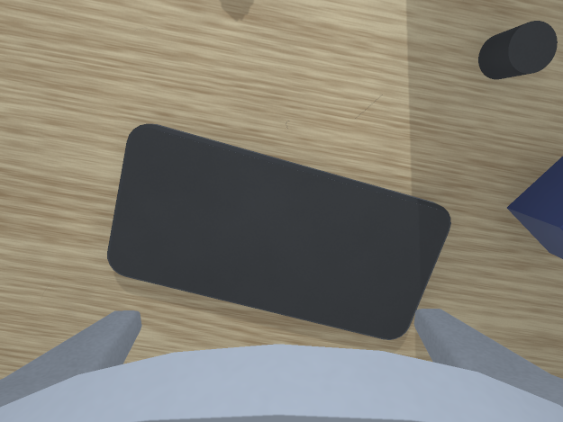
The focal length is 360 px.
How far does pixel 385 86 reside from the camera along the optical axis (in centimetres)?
15.2

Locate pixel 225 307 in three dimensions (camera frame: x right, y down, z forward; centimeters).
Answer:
(-2.7, 4.7, 17.6)

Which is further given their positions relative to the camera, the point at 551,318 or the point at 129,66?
the point at 551,318

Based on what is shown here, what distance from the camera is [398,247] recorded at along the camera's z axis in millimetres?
162

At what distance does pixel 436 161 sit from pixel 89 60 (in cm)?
15.4

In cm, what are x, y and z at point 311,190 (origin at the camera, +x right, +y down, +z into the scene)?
(1.3, -0.9, 15.4)

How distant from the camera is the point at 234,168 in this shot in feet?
0.50

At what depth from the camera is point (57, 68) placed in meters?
0.15

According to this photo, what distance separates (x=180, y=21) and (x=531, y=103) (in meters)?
0.15

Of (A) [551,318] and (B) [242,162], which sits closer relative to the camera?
(B) [242,162]

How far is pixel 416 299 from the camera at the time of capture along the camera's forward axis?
0.17 metres

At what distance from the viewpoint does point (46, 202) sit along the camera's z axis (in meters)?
0.16

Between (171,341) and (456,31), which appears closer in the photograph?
(456,31)

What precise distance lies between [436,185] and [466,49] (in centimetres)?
5.8

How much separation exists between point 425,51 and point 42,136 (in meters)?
0.17

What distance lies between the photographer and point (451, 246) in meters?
0.17

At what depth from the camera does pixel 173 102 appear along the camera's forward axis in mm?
152
